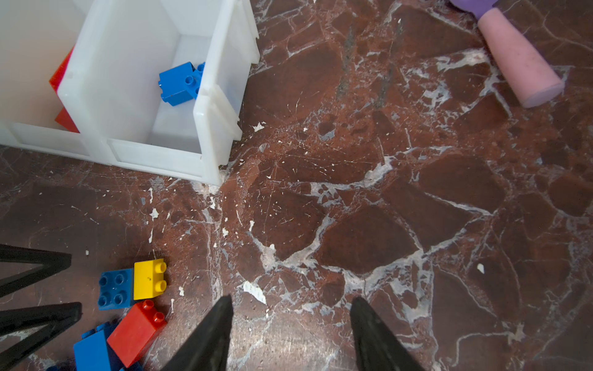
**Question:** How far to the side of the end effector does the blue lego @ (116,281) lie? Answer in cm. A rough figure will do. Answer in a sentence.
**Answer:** Measured left/right from the fingertips, the blue lego @ (116,281) sits 16 cm left.

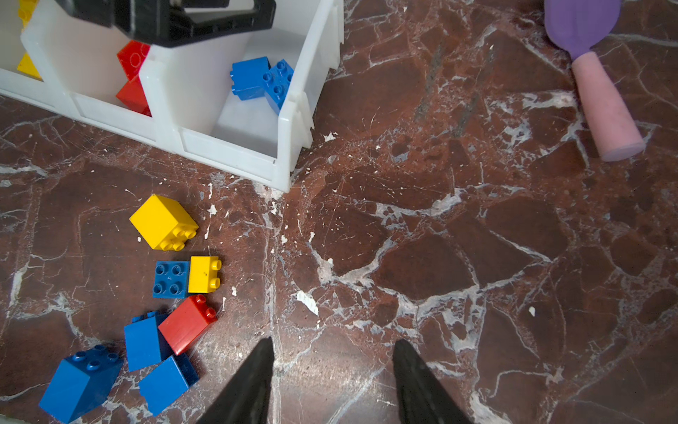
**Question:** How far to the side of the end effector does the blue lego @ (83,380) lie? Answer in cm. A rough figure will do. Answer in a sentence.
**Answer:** Measured left/right from the fingertips, the blue lego @ (83,380) sits 21 cm left.

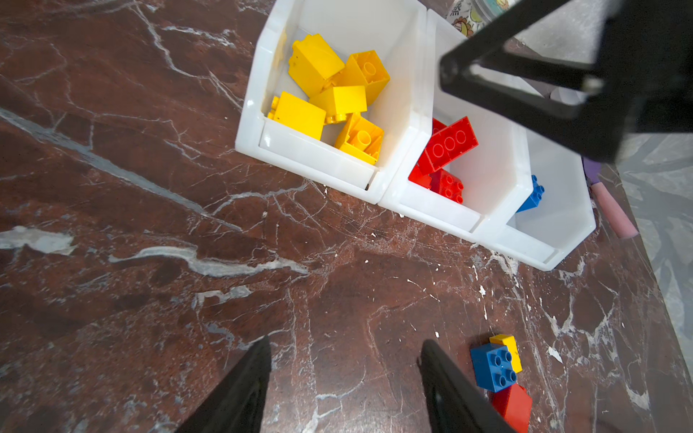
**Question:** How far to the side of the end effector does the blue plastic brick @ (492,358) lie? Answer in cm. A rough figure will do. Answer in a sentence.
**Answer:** Measured left/right from the fingertips, the blue plastic brick @ (492,358) sits 14 cm right.

